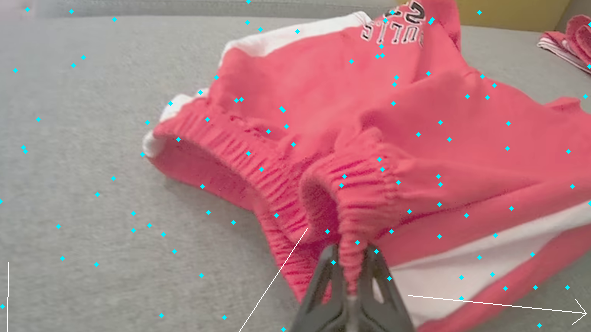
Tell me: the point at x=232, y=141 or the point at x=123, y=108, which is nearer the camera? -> The point at x=232, y=141
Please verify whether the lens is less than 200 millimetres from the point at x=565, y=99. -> No
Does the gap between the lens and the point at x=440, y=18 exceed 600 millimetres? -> No
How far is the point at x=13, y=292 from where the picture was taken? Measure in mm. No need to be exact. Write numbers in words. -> One hundred fifty-four millimetres
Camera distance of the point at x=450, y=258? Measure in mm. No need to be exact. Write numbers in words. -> One hundred thirty-six millimetres
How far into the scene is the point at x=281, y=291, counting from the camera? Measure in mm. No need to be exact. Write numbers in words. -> One hundred sixty-two millimetres
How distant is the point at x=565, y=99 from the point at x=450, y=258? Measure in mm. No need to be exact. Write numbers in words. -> Two hundred forty-six millimetres
